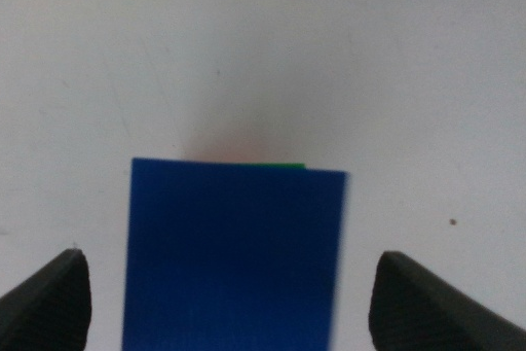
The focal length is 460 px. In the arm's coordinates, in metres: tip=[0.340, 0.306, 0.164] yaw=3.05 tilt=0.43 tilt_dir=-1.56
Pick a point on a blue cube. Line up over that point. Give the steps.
Blue cube: at (232, 253)
Where the gripper would land: (227, 266)
Offset right in the picture ~ 0.002 m
Offset up in the picture ~ 0.005 m
Picture right, in the arm's axes = (cos(yaw), sin(yaw)) = (cos(3.05), sin(3.05)) = (-0.996, 0.091)
Picture up, in the arm's axes = (-sin(yaw), cos(yaw)) = (-0.091, -0.996)
Move = offset right * picture right + offset up * picture up = 0.002 * (-0.996, 0.091) + 0.005 * (-0.091, -0.996) = (-0.002, -0.005) m
Target = tip + move = (0.340, 0.306) + (-0.002, -0.005) = (0.338, 0.301) m
Distance to move = sqrt((-0.002)**2 + (-0.005)**2) = 0.005 m
Lined up before the move (within 0.02 m)? 0.005 < 0.02, so yes
